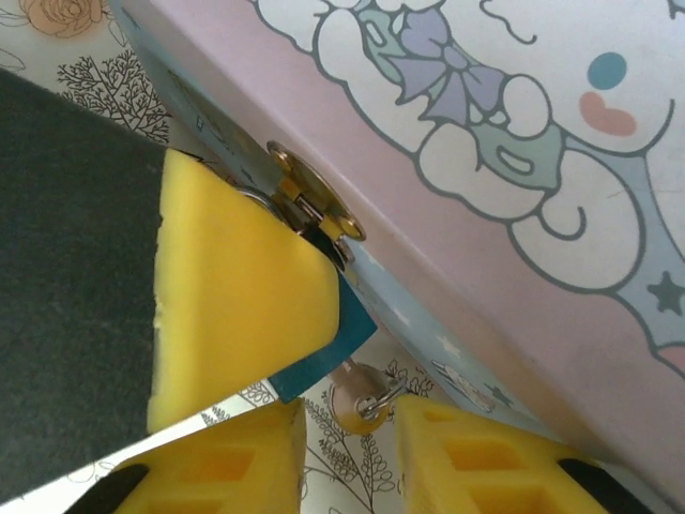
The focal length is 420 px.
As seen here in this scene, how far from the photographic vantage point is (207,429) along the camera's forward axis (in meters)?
0.075

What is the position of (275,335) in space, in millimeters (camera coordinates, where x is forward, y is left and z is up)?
(63, 11, -12)

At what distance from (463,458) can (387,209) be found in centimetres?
4.5

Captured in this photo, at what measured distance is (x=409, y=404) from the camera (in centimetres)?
8.4

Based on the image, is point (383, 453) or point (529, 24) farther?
point (383, 453)

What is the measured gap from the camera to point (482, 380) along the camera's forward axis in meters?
0.081

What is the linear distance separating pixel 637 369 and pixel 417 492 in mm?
39

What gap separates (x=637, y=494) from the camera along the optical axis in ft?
0.201

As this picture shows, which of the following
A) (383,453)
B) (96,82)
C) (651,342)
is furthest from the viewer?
(96,82)

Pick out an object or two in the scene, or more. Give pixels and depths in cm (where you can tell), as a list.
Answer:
- pale blue tin [482,161]: 6.4 cm
- gold hasp [310,198]: 7.4 cm
- teal padlock [321,359]: 7.8 cm
- small round-headed key [359,398]

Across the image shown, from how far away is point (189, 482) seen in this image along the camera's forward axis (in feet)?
0.198

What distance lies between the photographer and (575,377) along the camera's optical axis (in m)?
0.058

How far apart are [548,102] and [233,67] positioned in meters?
0.050

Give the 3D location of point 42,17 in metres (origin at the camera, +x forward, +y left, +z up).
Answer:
(0.150, 0.110, 0.086)

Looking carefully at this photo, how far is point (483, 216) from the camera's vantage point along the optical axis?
2.42 inches

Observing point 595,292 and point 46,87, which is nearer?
point 595,292

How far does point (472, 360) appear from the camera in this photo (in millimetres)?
76

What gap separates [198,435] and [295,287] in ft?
0.104
